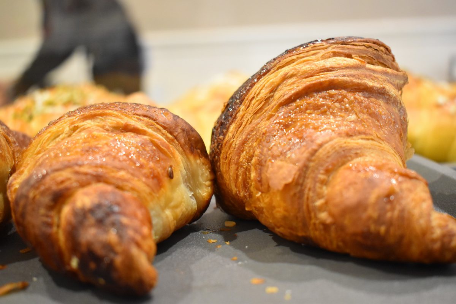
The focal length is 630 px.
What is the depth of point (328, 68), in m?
0.235
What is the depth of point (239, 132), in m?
0.240
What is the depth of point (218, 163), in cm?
24.9
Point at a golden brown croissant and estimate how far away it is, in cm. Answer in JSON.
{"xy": [110, 190], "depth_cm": 20.5}
